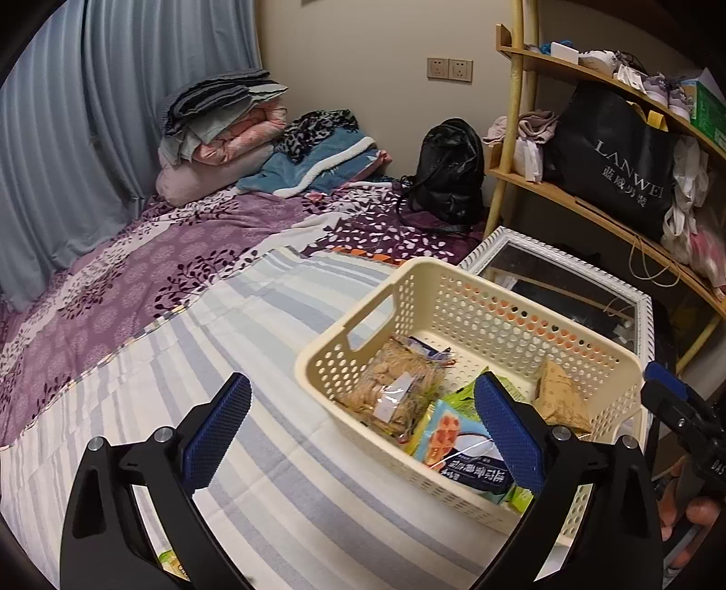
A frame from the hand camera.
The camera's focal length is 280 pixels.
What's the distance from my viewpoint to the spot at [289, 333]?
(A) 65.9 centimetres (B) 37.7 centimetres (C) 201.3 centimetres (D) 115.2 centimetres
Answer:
B
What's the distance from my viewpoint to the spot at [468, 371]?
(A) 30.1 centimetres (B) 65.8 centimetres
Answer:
A
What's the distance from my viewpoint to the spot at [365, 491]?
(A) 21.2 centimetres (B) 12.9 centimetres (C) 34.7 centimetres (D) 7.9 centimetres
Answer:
A
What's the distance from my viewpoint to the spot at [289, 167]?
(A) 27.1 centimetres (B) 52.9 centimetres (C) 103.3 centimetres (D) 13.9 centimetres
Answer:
C
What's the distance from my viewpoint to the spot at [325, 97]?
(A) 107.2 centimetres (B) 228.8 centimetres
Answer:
A
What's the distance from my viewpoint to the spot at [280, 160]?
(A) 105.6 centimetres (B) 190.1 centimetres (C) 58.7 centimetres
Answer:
A
